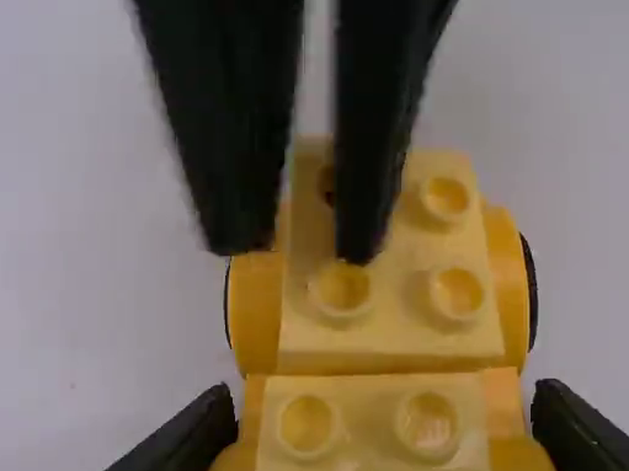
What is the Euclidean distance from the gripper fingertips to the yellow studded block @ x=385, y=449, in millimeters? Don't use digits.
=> Thirty-three millimetres
